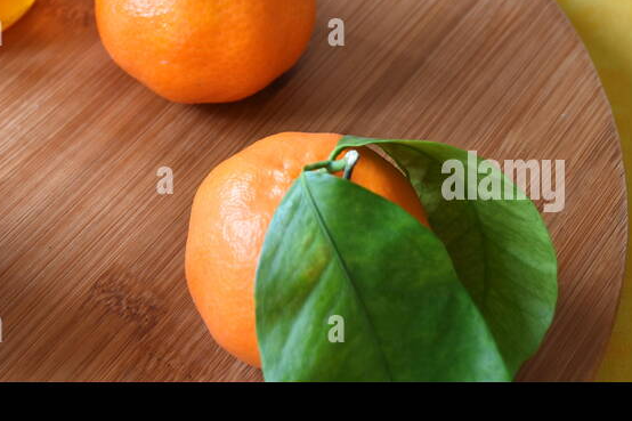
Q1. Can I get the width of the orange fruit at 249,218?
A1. 5.8 cm

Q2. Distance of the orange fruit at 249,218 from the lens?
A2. 52.7 cm

